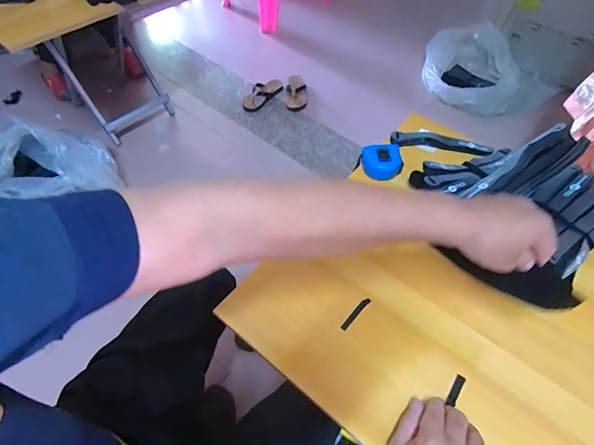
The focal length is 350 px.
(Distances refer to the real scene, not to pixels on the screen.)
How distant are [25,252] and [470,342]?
0.51 m

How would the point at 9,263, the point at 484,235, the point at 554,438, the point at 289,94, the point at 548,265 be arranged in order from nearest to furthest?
the point at 9,263, the point at 484,235, the point at 554,438, the point at 548,265, the point at 289,94

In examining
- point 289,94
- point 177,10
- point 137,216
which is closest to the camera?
point 137,216

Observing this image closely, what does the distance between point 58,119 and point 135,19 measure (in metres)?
0.85

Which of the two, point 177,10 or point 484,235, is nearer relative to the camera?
point 484,235

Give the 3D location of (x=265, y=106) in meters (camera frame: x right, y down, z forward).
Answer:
(-0.138, -0.510, 1.556)

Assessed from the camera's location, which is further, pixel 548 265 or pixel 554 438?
pixel 548 265

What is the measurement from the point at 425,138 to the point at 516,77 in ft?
4.54

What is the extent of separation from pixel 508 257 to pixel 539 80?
175.1 cm

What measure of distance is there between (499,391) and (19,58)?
2.28m

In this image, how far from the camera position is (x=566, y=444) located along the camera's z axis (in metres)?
0.41

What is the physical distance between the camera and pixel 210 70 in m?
1.84

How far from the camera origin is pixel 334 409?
0.44 metres

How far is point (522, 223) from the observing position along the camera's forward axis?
328 millimetres

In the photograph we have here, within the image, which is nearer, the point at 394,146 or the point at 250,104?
the point at 394,146

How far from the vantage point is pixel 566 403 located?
0.44m

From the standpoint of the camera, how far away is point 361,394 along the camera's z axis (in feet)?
1.48

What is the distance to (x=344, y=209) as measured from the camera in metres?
0.29

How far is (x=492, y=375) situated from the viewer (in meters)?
0.46

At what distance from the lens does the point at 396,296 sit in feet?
1.70

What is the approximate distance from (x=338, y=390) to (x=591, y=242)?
0.41m

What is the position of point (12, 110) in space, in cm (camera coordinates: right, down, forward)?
(-127.4, -49.9, 158.0)

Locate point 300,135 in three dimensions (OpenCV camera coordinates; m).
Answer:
(0.015, -0.363, 1.477)
